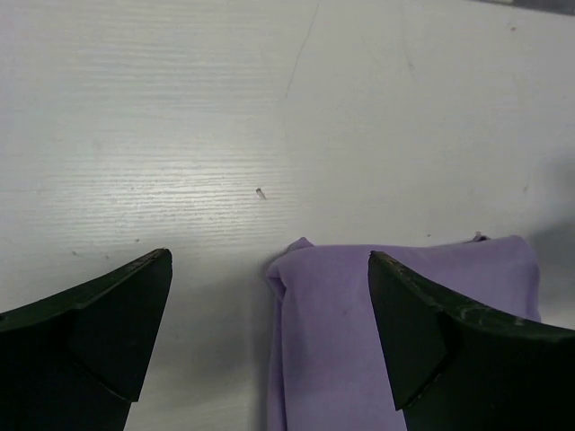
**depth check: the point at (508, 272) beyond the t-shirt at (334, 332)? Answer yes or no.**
Yes.

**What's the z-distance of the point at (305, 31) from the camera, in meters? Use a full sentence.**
In camera coordinates, the point at (305, 31) has a depth of 0.269 m.

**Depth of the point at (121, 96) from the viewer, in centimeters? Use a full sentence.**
The distance from the camera to the point at (121, 96) is 22.6 cm.

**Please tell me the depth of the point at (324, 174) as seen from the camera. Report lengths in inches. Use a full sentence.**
Relative to the camera, the point at (324, 174) sits at a depth of 10.6 in.

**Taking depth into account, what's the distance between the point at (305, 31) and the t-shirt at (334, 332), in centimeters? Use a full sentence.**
Going straight from the point at (305, 31) to the t-shirt at (334, 332) covers 22.2 cm.

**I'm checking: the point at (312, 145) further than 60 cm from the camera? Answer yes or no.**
No.

